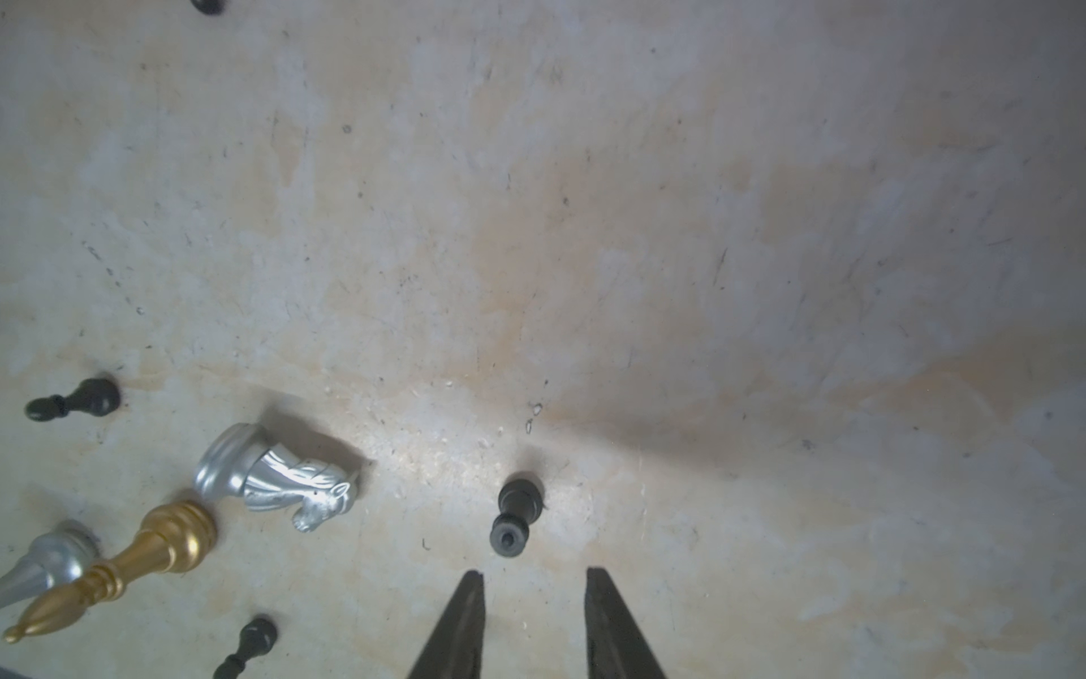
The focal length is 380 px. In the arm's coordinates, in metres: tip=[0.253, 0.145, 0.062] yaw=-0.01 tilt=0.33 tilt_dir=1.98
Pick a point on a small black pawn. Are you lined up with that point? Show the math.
Small black pawn: pixel (96, 399)
Spot straight below the gripper: (557, 473)
Gap right in the picture ≈ -0.192 m
Gap up in the picture ≈ 0.022 m
Picture right, in the arm's axes = (cos(yaw), sin(yaw)) = (cos(-0.01), sin(-0.01)) = (1.000, -0.010)
Picture up, in the arm's axes = (-sin(yaw), cos(yaw)) = (0.010, 1.000)
Move = gap right · picture right + gap up · picture up = -0.192 · (1.000, -0.010) + 0.022 · (0.010, 1.000) = (-0.192, 0.024) m
New position = tip + move = (0.253, 0.145) + (-0.192, 0.024) = (0.061, 0.169) m
Length of the move = √((-0.192)² + 0.024²) = 0.193 m
Lined up (within 0.02 m)? 0.193 ≥ 0.02, so no
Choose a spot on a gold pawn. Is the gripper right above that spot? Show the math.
Gold pawn: pixel (175, 538)
Spot straight below the gripper: (557, 473)
Gap right in the picture ≈ -0.155 m
Gap up in the picture ≈ -0.030 m
Picture right, in the arm's axes = (cos(yaw), sin(yaw)) = (cos(-0.01), sin(-0.01)) = (1.000, -0.010)
Picture up, in the arm's axes = (-sin(yaw), cos(yaw)) = (0.010, 1.000)
Move = gap right · picture right + gap up · picture up = -0.155 · (1.000, -0.010) + (-0.030) · (0.010, 1.000) = (-0.155, -0.028) m
New position = tip + move = (0.253, 0.145) + (-0.155, -0.028) = (0.098, 0.117) m
Length of the move = √((-0.155)² + (-0.028)²) = 0.158 m
Lined up (within 0.02 m)? 0.158 ≥ 0.02, so no
